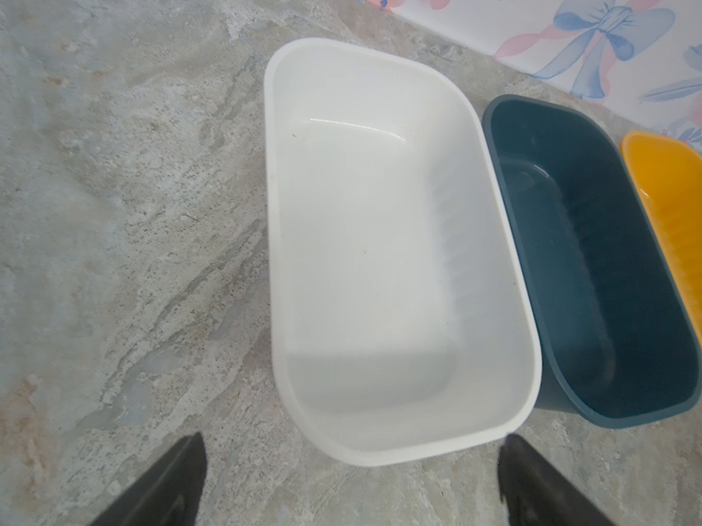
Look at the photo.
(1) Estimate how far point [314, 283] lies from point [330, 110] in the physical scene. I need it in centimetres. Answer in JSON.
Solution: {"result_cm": 13.5}
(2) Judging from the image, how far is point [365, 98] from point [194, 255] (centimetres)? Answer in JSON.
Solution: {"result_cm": 17.1}
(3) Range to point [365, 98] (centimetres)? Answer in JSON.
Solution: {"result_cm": 27.6}
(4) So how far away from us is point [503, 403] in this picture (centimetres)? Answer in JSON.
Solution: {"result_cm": 20.7}
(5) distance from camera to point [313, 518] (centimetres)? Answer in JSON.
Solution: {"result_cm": 20.3}
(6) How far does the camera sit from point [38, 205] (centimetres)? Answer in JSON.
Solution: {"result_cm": 20.2}
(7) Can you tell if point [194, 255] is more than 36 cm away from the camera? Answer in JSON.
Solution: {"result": false}
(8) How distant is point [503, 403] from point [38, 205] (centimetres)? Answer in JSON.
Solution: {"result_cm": 29.4}
